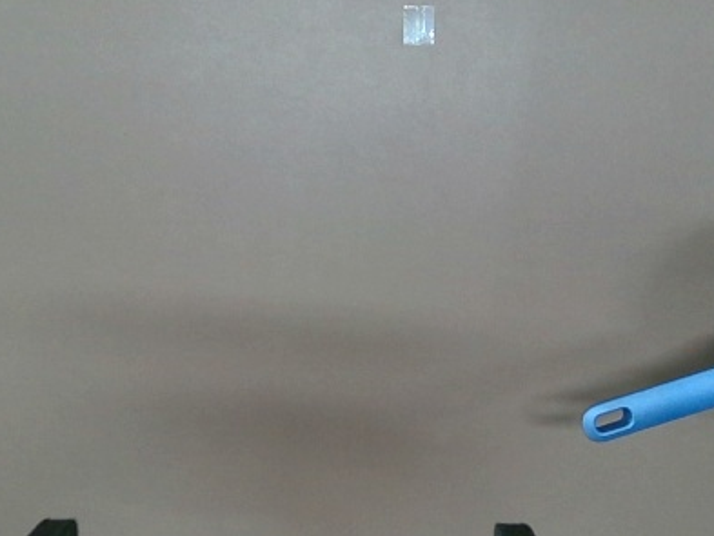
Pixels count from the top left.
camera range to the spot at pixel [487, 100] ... 0.58 m
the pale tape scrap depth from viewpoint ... 0.56 m
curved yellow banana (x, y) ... Can't see any curved yellow banana
